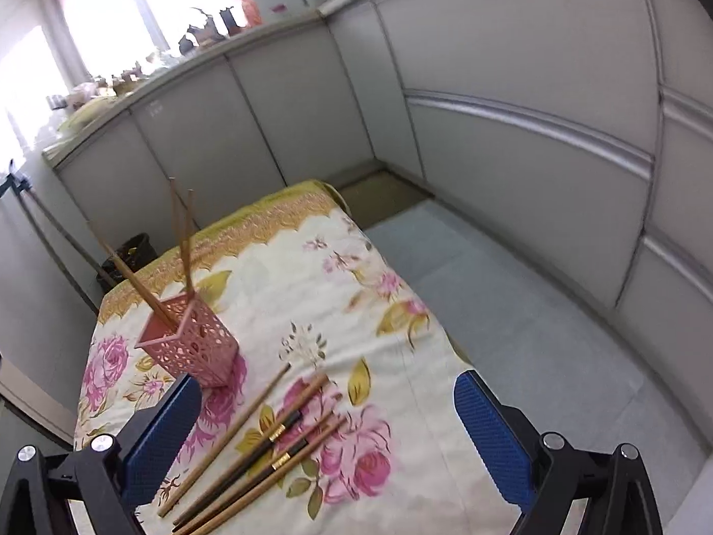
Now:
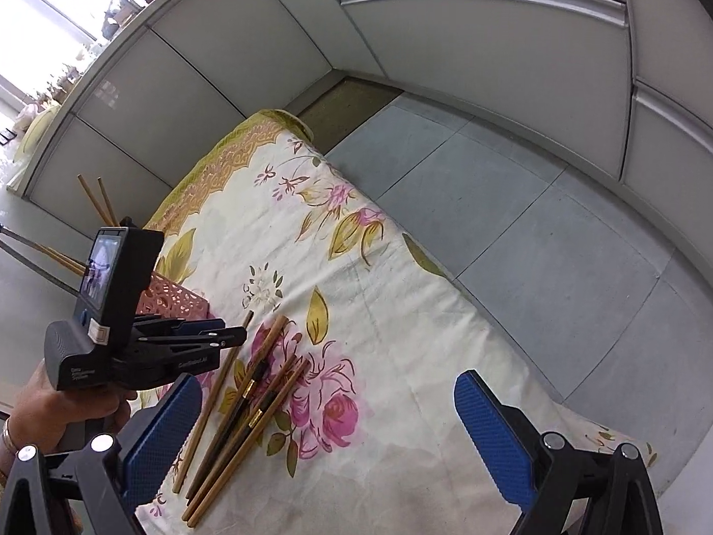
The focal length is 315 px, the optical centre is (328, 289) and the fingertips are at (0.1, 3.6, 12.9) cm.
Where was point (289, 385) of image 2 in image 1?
[322, 437]
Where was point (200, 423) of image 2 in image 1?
[209, 456]
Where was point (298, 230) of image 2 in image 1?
[346, 303]
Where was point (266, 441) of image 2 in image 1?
[288, 483]
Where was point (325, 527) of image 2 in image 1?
out of view
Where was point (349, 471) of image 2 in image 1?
[374, 517]
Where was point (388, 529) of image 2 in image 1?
out of view
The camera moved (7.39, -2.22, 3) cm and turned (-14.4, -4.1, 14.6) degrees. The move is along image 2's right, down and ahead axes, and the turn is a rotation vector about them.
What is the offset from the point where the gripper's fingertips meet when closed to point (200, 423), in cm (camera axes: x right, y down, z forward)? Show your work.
In image 1: (209, 456)
Lens distortion: too large to triangulate
Depth by eye ≈ 30.0 cm
Right of the camera ≈ -14.0 cm
Down from the camera ≈ 14.5 cm
Offset = (right, down, depth) - fingertips = (-14.0, 14.5, 30.0) - (0.1, 3.6, 12.9) = (-14.1, 10.9, 17.1) cm
Between the fingers? no
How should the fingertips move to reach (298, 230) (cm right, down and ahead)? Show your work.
In image 1: (346, 303)
Lens distortion: small
Corrected for the turn = (346, 303) rotated by (14.4, 4.1, -14.6) degrees = (362, 215)
Parallax in x = 362 - 298 = 64 px
Pixels from centre = 362 - 328 = 34 px
Depth = (focal length × move right - pixels from centre × move ahead) / parallax = (315 × 7.39 - 34 × 3) / 64 = (2327.85 - 102) / 64 = 2225.85 / 64 = 34.8 cm
Right of the camera = (x - centre x) × depth / focal length = (298 - 328) × 34.8 / 315 = -3.3 cm
Down from the camera = (y - centre y) × depth / focal length = (230 - 289) × 34.8 / 315 = -6.5 cm
Offset = (right, down, depth) - fingertips = (-3.3, -6.5, 34.8) - (0.1, 3.6, 12.9) = (-3.4, -10.1, 21.9) cm
Between the fingers? no
